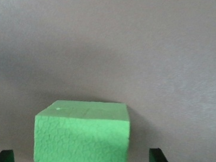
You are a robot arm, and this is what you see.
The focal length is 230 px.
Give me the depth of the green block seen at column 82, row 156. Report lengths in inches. ~5in
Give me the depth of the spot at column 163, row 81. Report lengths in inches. ~8in
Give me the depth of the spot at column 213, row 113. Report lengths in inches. ~8in
